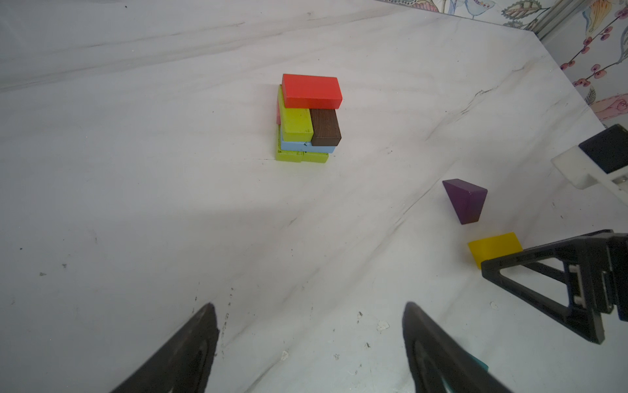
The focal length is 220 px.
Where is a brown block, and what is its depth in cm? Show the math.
Location: (324, 128)
Edge pixels: (324, 109), (326, 146)
Size in pixels = sqrt((326 - 324)**2 + (146 - 109)**2) = 37 px
Real size ~ 3.8 cm
Depth = focal length * real size / size in pixels = 220 * 3.8 / 37 = 22.6 cm
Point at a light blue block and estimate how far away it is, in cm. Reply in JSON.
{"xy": [306, 146], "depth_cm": 23.9}
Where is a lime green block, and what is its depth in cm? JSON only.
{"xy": [295, 123], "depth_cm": 22.4}
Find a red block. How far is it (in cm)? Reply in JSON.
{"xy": [311, 91], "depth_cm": 22.6}
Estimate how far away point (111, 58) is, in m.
0.260
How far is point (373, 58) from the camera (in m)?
0.372
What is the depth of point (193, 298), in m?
0.187
